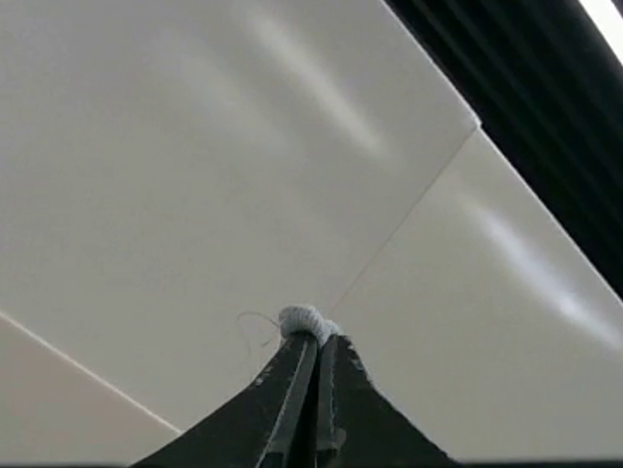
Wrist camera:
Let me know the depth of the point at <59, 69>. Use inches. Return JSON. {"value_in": 27.0}
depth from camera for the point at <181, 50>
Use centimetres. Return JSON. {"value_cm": 71.0}
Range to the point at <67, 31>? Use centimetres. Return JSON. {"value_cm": 68.2}
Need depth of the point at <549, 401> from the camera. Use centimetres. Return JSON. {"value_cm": 97.5}
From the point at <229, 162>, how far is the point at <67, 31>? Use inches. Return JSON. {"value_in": 8.0}
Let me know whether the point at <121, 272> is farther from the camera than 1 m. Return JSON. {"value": false}
